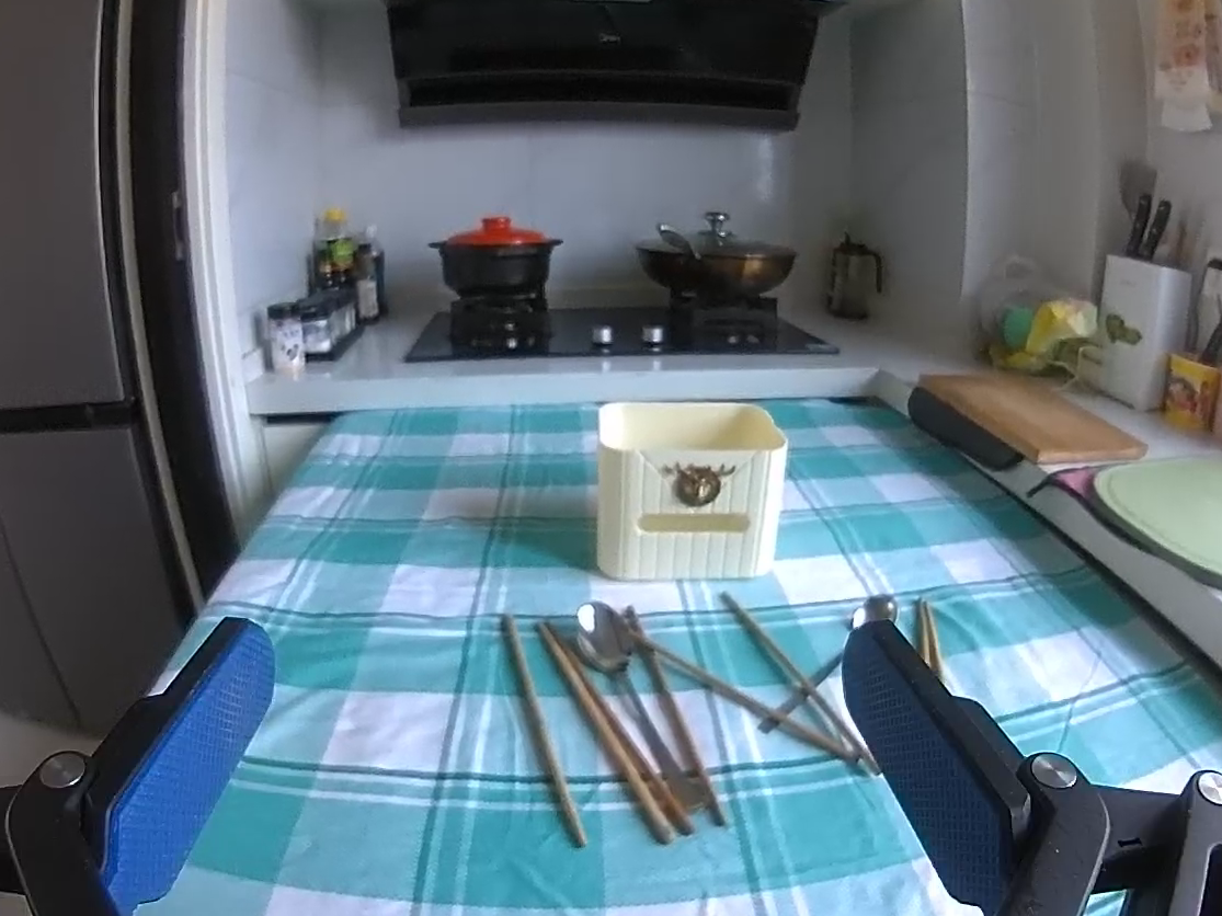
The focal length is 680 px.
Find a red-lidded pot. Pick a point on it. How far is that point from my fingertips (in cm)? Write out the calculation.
Where the fingertips would meet: at (554, 608), depth ≈ 13.1 cm
Red-lidded pot: at (497, 258), depth ≈ 118.2 cm
Ahead = object depth - fingertip depth = 118.2 - 13.1 = 105.1 cm
Right of the fingertips ≈ -10.4 cm
Down from the fingertips ≈ -34.5 cm
Total distance = √(ahead² + right² + down²) = √(105.1² + (-10.4)² + (-34.5)²) = 111.1 cm
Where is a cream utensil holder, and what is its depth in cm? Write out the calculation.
Pixel: (692, 480)
Edge pixels: (598, 491), (781, 491)
Size in pixels = 781 - 598 = 183 px
Actual size ≈ 15.6 cm
Distance = focal length × actual size / size in pixels = 680 × 15.6 / 183 = 58.0 cm
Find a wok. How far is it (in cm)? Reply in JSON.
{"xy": [710, 262], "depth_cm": 113.9}
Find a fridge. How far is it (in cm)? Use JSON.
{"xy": [46, 510], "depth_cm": 98.1}
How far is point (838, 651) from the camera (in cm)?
47.5
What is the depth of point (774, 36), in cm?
118.4
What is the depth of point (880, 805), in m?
0.327
